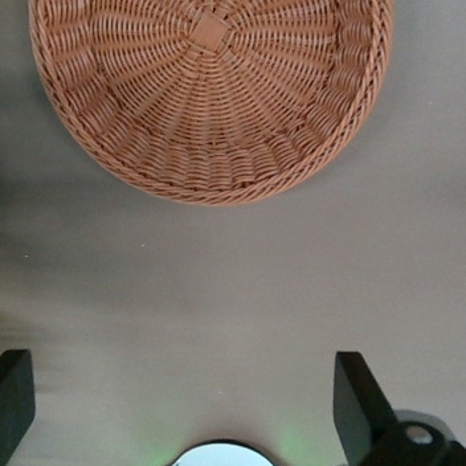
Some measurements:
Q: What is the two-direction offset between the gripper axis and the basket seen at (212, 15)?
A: 0.2 centimeters to the right; 15.9 centimeters up
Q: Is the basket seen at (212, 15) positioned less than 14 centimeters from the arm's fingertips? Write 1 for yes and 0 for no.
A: 0
